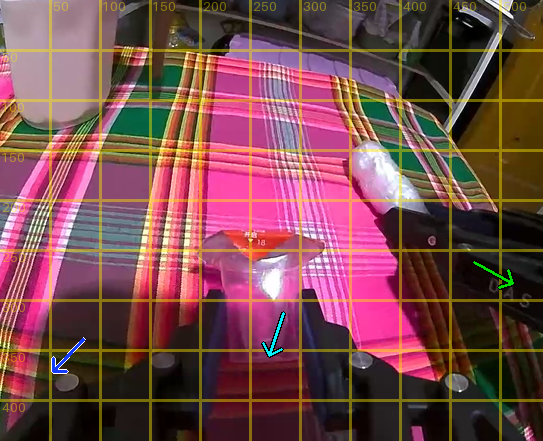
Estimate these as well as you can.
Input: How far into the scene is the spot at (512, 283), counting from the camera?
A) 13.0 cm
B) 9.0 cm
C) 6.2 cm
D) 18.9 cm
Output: B
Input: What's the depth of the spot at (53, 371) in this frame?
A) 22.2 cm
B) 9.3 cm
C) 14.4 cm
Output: B
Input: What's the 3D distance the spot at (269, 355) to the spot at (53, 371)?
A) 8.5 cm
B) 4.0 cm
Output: A
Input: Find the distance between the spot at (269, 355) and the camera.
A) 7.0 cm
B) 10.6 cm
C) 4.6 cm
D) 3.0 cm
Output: B
